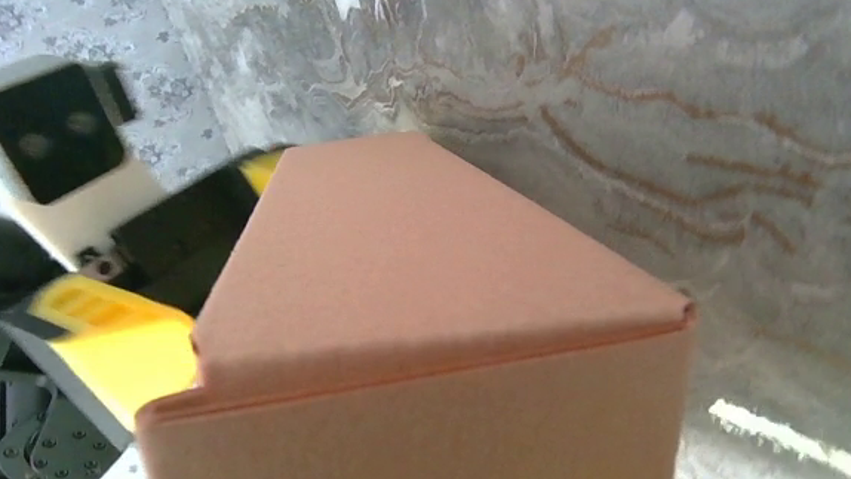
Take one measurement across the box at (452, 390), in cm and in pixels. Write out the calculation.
Physical span ≈ 4.2 cm
Edge pixels: (190, 390), (685, 390)
Span in the image = 685 - 190 = 495 px
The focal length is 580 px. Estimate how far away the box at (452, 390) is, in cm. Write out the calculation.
Depth = focal length × physical span / span in the image = 580 × 4.2 / 495 = 4.9 cm
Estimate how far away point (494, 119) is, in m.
0.15
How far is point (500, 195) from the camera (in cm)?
9.0
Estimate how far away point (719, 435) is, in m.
0.12
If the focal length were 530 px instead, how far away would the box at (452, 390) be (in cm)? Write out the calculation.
Depth = focal length × physical span / span in the image = 530 × 4.2 / 495 = 4.5 cm
